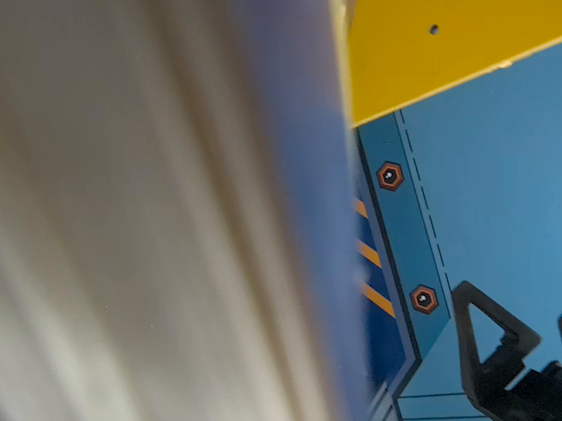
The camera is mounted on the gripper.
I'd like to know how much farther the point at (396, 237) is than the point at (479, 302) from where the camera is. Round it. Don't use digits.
Thirty-nine centimetres.
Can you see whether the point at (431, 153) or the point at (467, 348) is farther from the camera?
The point at (431, 153).
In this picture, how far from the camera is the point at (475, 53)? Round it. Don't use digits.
Twenty-seven centimetres.
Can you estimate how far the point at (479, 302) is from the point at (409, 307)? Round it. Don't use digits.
Forty-one centimetres.
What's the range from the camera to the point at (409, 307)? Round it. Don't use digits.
Sixty-eight centimetres.
